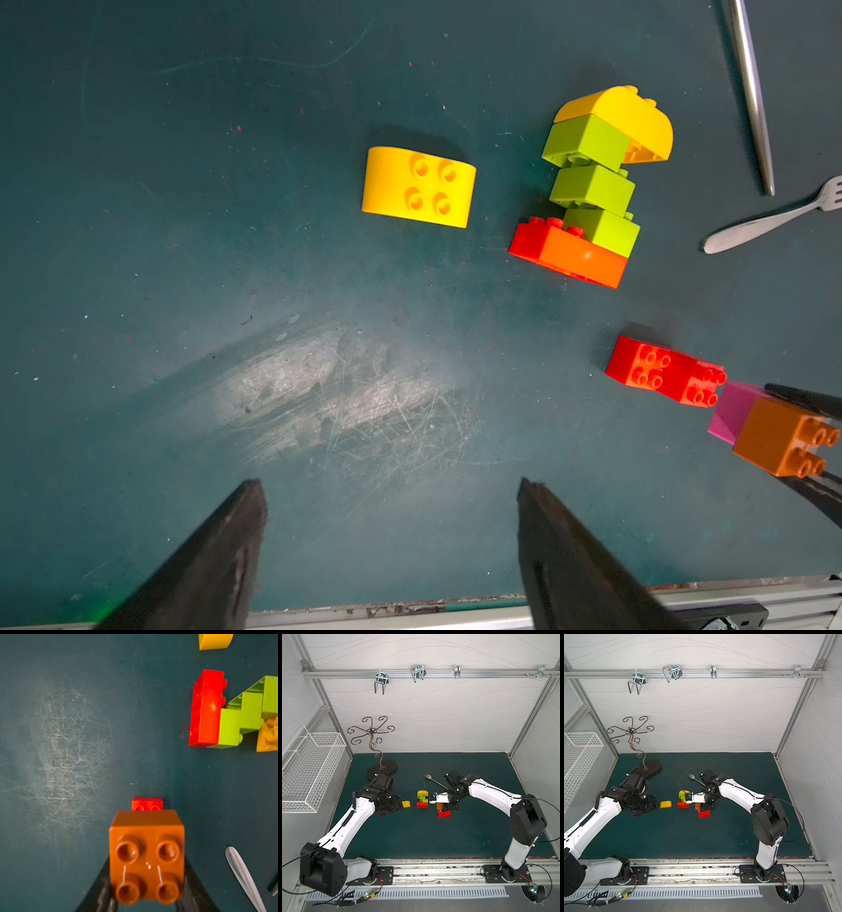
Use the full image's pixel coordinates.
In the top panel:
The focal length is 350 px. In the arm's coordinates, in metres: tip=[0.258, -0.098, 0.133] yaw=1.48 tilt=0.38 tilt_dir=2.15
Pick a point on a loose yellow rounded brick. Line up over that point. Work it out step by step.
Loose yellow rounded brick: at (418, 186)
Spot straight below the gripper: (332, 344)
Gap right in the image: about 0.046 m
Gap up in the image: about 0.083 m
Image right, in the arm's axes = (cos(yaw), sin(yaw)) = (cos(1.48), sin(1.48)) = (0.091, 0.996)
Image up, in the arm's axes = (-sin(yaw), cos(yaw)) = (-0.996, 0.091)
Move = gap right * image right + gap up * image up = 0.046 * (0.091, 0.996) + 0.083 * (-0.996, 0.091) = (-0.078, 0.053) m
Target = tip + move = (0.258, -0.098) + (-0.078, 0.053) = (0.180, -0.045) m
Length of the move = sqrt((-0.078)^2 + 0.053^2) = 0.094 m
Lined up before moving (within 0.02 m)? 0.094 >= 0.02, so no
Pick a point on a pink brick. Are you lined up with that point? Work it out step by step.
Pink brick: at (733, 409)
Spot straight below the gripper: (332, 344)
Gap right in the image: about 0.225 m
Gap up in the image: about -0.037 m
Image right, in the arm's axes = (cos(yaw), sin(yaw)) = (cos(1.48), sin(1.48)) = (0.091, 0.996)
Image up, in the arm's axes = (-sin(yaw), cos(yaw)) = (-0.996, 0.091)
Move = gap right * image right + gap up * image up = 0.225 * (0.091, 0.996) + (-0.037) * (-0.996, 0.091) = (0.057, 0.221) m
Target = tip + move = (0.258, -0.098) + (0.057, 0.221) = (0.315, 0.123) m
Length of the move = sqrt(0.057^2 + 0.221^2) = 0.228 m
Lined up (within 0.02 m)? 0.228 >= 0.02, so no
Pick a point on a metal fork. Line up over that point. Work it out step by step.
Metal fork: at (797, 209)
Spot straight below the gripper: (332, 344)
Gap right in the image: about 0.389 m
Gap up in the image: about 0.071 m
Image right, in the arm's axes = (cos(yaw), sin(yaw)) = (cos(1.48), sin(1.48)) = (0.091, 0.996)
Image up, in the arm's axes = (-sin(yaw), cos(yaw)) = (-0.996, 0.091)
Move = gap right * image right + gap up * image up = 0.389 * (0.091, 0.996) + 0.071 * (-0.996, 0.091) = (-0.035, 0.394) m
Target = tip + move = (0.258, -0.098) + (-0.035, 0.394) = (0.223, 0.296) m
Length of the move = sqrt((-0.035)^2 + 0.394^2) = 0.396 m
Lined up before moving (within 0.02 m)? 0.396 >= 0.02, so no
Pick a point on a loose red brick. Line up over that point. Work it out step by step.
Loose red brick: at (665, 377)
Spot straight below the gripper: (332, 344)
Gap right in the image: about 0.246 m
Gap up in the image: about -0.044 m
Image right, in the arm's axes = (cos(yaw), sin(yaw)) = (cos(1.48), sin(1.48)) = (0.091, 0.996)
Image up, in the arm's axes = (-sin(yaw), cos(yaw)) = (-0.996, 0.091)
Move = gap right * image right + gap up * image up = 0.246 * (0.091, 0.996) + (-0.044) * (-0.996, 0.091) = (0.066, 0.241) m
Target = tip + move = (0.258, -0.098) + (0.066, 0.241) = (0.324, 0.143) m
Length of the move = sqrt(0.066^2 + 0.241^2) = 0.250 m
Lined up before moving (within 0.02 m)? 0.250 >= 0.02, so no
